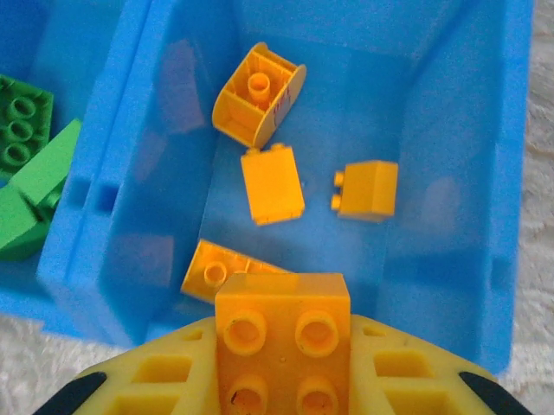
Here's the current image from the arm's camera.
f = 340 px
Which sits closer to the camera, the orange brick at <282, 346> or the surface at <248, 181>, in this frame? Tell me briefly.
It looks like the orange brick at <282, 346> is nearer.
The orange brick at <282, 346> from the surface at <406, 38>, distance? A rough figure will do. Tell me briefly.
I get 228 millimeters.
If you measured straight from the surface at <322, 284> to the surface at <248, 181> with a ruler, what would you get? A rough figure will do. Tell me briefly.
It comes to 126 millimeters.
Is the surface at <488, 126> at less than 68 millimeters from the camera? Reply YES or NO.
NO.
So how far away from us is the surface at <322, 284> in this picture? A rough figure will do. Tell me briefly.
82 millimeters from the camera.
